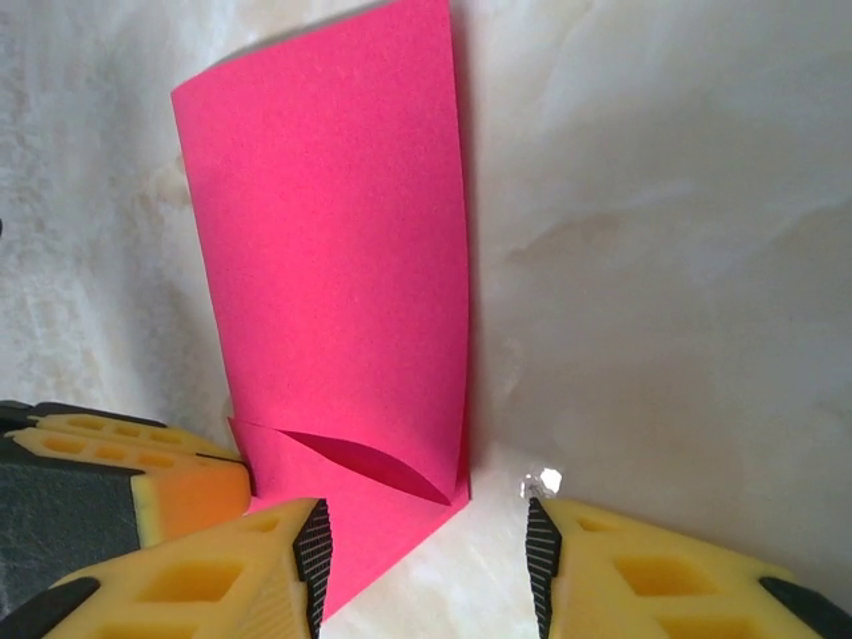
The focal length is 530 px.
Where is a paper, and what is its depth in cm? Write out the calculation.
Location: (321, 136)
Opposite edges: (307, 35), (403, 556)
Apparent size = sqrt((403 - 307)^2 + (556 - 35)^2) = 530 px
Physical size ≈ 12.1 cm
Distance = focal length * physical size / apparent size = 530 * 12.1 / 530 = 12.1 cm
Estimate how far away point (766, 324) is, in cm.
6.7
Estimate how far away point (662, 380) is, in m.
0.077
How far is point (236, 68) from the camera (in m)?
0.130
